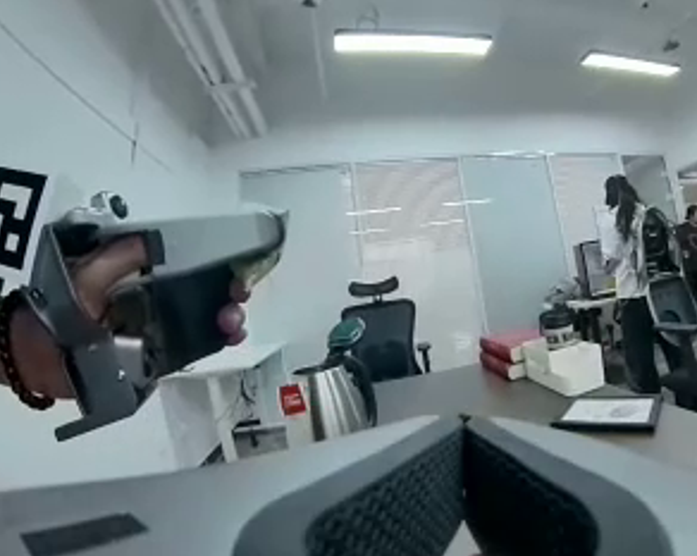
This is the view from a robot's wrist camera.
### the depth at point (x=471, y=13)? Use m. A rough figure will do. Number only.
2.8

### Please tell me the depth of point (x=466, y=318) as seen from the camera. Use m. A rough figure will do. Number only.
3.4

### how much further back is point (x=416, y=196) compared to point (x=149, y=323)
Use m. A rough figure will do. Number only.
3.3

